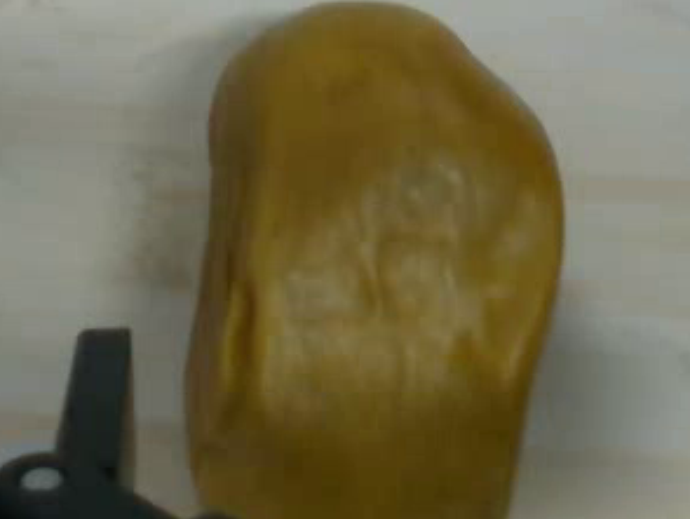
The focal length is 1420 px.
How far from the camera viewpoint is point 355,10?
0.224 meters

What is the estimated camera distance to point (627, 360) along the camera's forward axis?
26.0 centimetres

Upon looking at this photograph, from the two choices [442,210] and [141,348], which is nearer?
[442,210]

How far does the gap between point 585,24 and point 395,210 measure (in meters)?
0.073

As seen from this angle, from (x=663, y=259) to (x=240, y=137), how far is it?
8.6 centimetres

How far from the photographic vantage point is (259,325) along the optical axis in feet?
0.677

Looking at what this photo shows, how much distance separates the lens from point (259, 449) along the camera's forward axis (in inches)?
8.21

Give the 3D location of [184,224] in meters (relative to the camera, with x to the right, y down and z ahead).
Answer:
(-0.029, -0.006, 0.251)

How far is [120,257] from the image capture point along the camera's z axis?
0.820 ft

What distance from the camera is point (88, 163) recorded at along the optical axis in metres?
0.250

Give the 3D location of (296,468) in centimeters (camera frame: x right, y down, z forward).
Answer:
(-0.7, 3.0, 20.8)

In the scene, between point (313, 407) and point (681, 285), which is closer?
point (313, 407)

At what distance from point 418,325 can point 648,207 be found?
0.071 m

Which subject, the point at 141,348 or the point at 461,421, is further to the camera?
the point at 141,348

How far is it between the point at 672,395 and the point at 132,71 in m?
0.112

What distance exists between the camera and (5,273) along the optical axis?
0.811 ft

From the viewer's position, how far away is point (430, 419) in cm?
21.0

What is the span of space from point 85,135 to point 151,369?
1.72 inches

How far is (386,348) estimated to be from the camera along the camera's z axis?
0.684ft

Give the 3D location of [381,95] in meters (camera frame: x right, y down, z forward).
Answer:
(0.005, -0.025, 0.213)
